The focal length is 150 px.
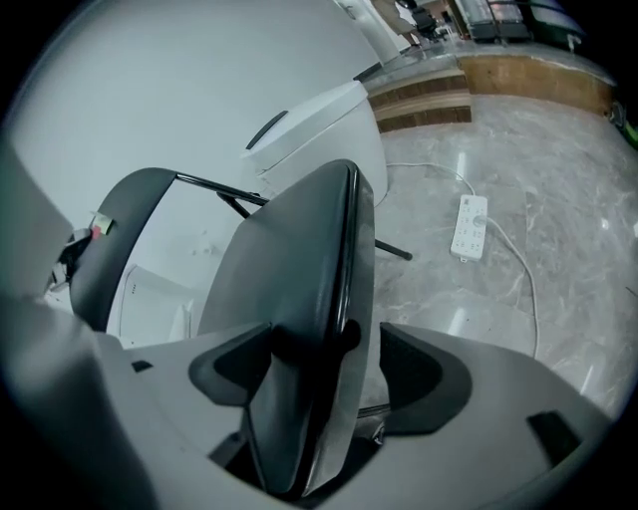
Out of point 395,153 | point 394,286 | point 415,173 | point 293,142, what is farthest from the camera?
point 395,153

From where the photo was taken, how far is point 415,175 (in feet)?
1.94

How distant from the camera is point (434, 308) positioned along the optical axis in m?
0.36

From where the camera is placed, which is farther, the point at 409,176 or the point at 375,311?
the point at 409,176

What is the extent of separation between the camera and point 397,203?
59.0 cm

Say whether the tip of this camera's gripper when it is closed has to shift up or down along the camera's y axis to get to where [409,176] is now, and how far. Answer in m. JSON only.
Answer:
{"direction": "up", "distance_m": 0.404}

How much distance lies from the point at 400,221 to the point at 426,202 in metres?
0.13

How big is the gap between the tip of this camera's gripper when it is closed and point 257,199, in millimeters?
343

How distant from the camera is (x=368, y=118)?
35.1cm

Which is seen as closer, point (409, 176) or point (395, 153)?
point (409, 176)

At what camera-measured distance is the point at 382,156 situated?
0.49 m

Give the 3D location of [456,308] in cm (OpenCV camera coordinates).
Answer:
(38.3, 16.1, 32.5)

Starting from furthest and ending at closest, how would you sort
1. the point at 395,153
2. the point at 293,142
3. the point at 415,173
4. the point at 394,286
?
the point at 395,153 > the point at 415,173 > the point at 394,286 > the point at 293,142

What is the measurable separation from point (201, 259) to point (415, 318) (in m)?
1.14

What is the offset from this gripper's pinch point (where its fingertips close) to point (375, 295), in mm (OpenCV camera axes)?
(196, 98, 382)

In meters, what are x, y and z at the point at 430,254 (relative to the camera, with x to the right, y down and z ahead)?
(0.361, 0.011, 0.433)

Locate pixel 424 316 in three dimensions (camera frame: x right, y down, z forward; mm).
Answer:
(304, 191, 371)

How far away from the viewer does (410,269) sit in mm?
455

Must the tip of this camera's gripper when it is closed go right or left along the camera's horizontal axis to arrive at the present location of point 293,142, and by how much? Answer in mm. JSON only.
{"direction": "left", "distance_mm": 72}

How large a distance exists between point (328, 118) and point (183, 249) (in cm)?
100.9

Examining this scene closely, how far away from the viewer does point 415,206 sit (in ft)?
1.75

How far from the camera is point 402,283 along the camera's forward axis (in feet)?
1.48

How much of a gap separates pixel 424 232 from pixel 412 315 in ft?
0.94

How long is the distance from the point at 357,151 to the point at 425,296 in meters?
0.49

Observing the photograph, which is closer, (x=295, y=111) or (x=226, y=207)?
(x=295, y=111)

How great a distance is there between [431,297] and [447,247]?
0.17 meters

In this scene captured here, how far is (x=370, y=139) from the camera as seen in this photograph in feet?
1.33
